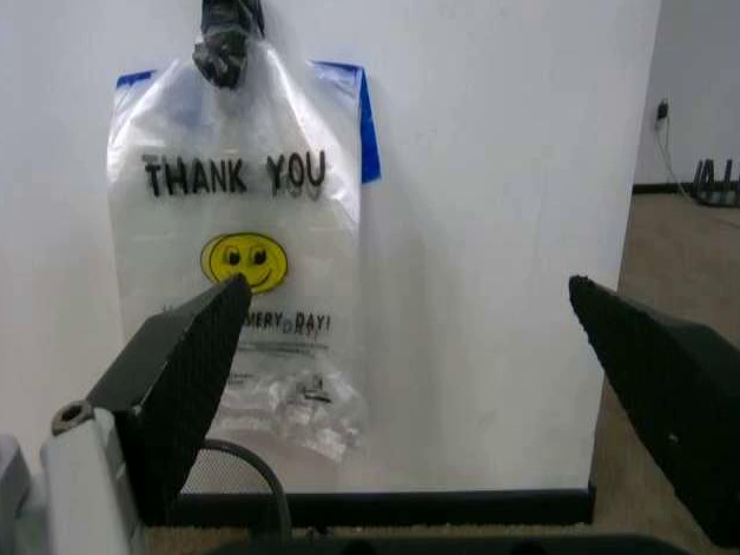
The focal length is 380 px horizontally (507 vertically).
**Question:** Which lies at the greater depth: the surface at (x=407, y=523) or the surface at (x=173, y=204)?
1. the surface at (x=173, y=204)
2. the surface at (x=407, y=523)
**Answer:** 2

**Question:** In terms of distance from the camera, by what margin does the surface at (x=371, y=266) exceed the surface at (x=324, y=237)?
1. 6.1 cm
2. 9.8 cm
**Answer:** 2

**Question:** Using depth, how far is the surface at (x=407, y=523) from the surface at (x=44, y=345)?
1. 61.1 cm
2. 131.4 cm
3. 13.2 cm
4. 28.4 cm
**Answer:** 1

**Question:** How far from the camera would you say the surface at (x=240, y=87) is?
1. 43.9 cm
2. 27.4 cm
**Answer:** 1

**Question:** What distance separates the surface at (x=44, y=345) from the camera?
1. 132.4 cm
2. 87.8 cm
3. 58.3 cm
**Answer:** 3

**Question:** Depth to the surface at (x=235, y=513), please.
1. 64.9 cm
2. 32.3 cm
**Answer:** 1

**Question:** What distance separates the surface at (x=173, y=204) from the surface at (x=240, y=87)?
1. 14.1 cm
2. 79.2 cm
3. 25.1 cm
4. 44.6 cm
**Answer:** 1

